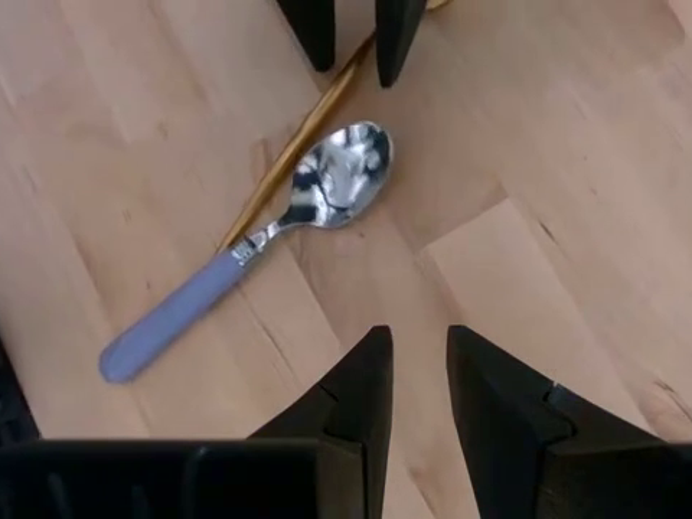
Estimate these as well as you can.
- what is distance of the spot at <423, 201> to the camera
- 19.5 cm
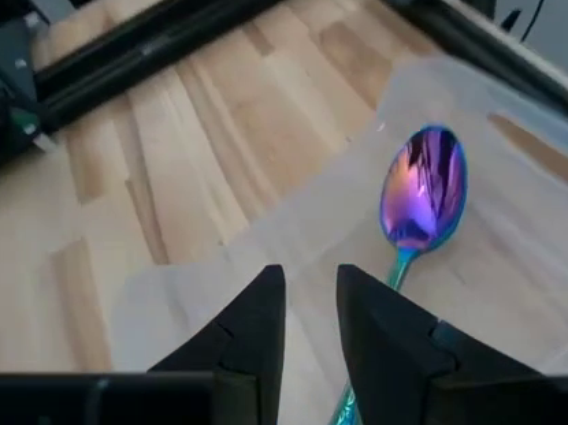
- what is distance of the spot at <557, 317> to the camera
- 21.2 cm
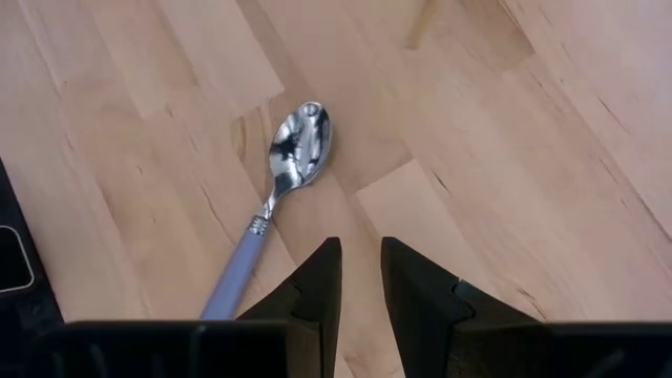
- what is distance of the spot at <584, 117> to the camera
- 18.9 cm
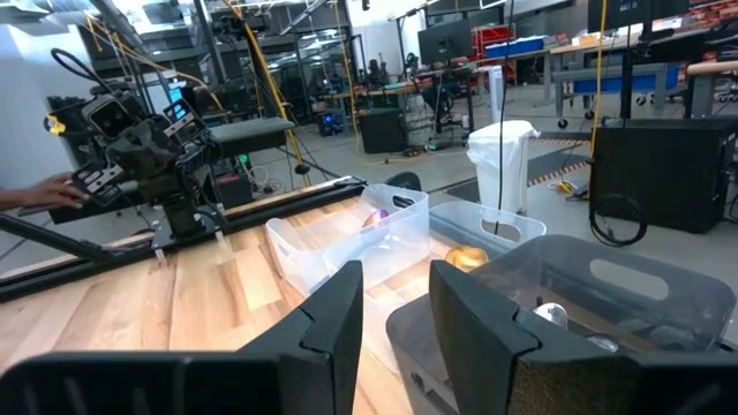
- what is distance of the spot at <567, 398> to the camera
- 4.8 cm
